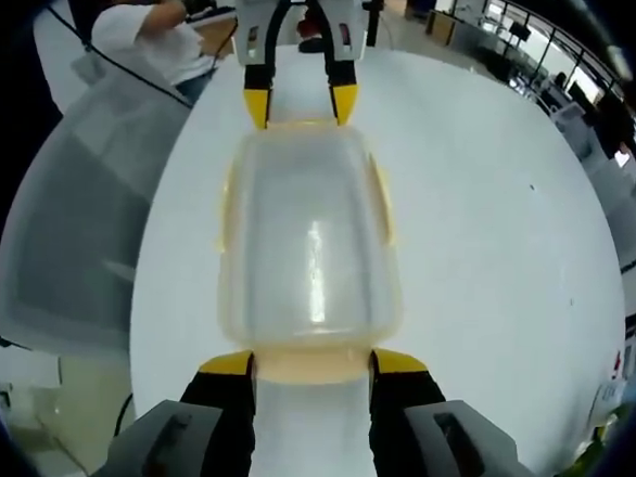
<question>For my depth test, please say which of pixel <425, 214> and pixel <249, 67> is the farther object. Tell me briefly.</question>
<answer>Comparing how far pixel <425, 214> and pixel <249, 67> are from the camera, the farther is pixel <425, 214>.</answer>
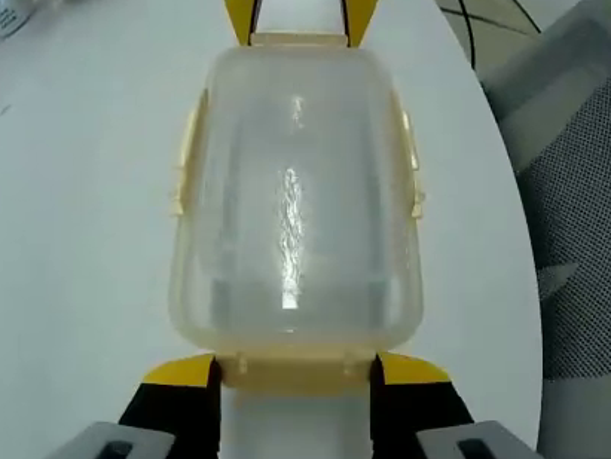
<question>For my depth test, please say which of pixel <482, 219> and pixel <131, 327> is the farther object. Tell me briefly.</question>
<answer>Comparing how far pixel <482, 219> and pixel <131, 327> are from the camera, the farther is pixel <482, 219>.</answer>
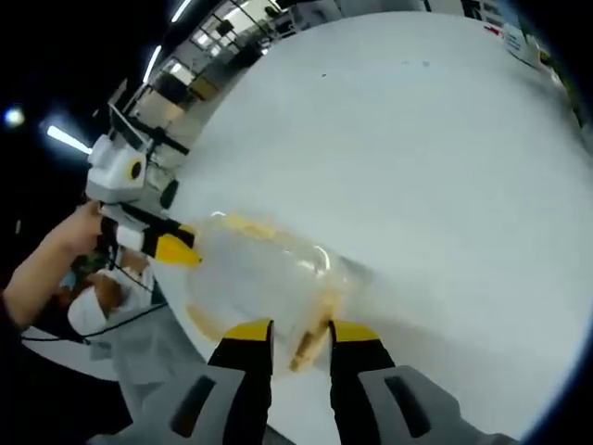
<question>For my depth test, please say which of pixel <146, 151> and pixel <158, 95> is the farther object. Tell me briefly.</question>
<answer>Comparing how far pixel <146, 151> and pixel <158, 95> are from the camera, the farther is pixel <158, 95>.</answer>
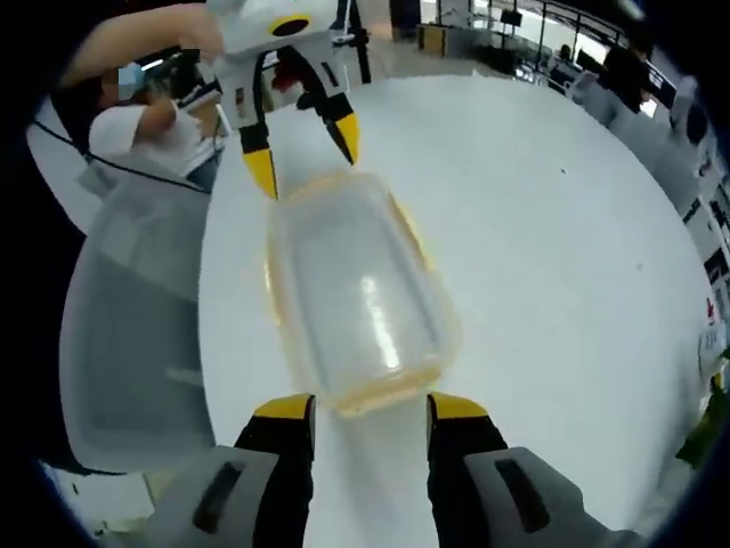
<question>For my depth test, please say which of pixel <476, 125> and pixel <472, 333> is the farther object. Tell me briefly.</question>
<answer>Comparing how far pixel <476, 125> and pixel <472, 333> are from the camera, the farther is pixel <476, 125>.</answer>
